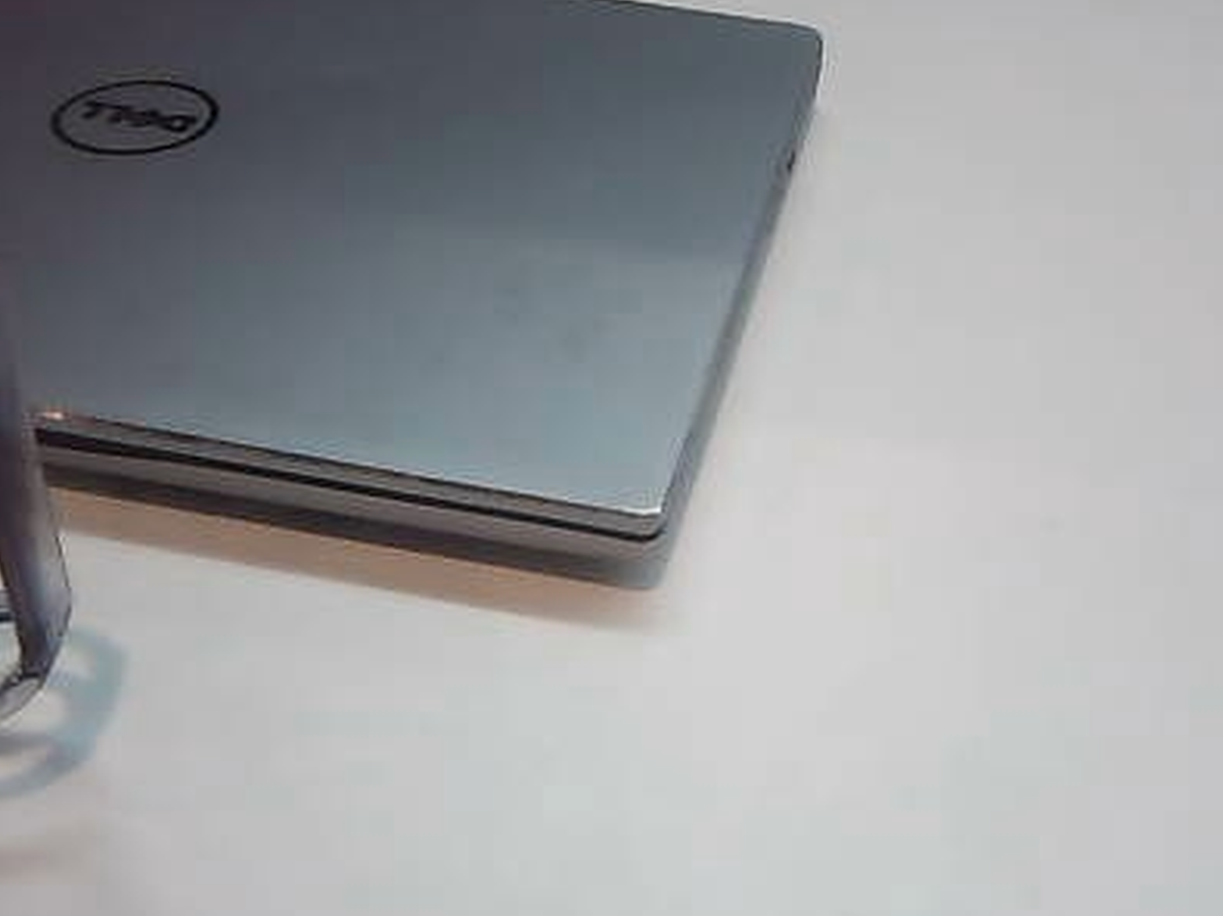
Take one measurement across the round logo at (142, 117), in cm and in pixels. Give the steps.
Actual size ≈ 3.9 cm
Edge pixels: (54, 117), (215, 117)
Size in the image = 215 - 54 = 161 px
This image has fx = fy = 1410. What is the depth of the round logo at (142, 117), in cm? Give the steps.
Depth = focal length * actual size / size in the image = 1410 * 3.9 / 161 = 34.2 cm
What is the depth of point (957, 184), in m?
0.401
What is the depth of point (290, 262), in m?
0.315
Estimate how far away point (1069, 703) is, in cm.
25.9
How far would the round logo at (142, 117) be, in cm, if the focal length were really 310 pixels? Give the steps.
Depth = focal length * actual size / size in the image = 310 * 3.9 / 161 = 7.5 cm
